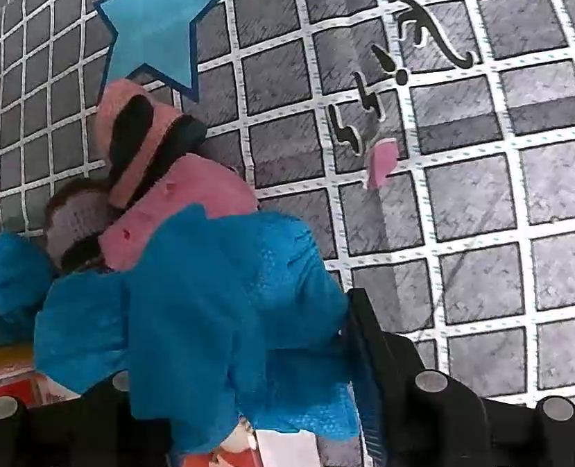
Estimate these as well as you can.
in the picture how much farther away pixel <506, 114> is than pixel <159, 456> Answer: 3.7 inches
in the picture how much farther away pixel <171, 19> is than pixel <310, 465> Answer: 1.4 inches
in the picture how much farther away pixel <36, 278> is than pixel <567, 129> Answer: 4.4 inches
